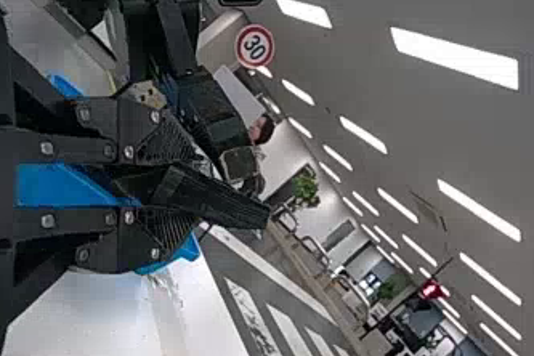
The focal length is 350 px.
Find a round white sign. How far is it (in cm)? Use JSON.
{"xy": [255, 45], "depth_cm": 375.4}
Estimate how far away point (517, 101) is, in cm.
259.9
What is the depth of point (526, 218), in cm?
369.0
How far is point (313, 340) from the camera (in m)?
4.315
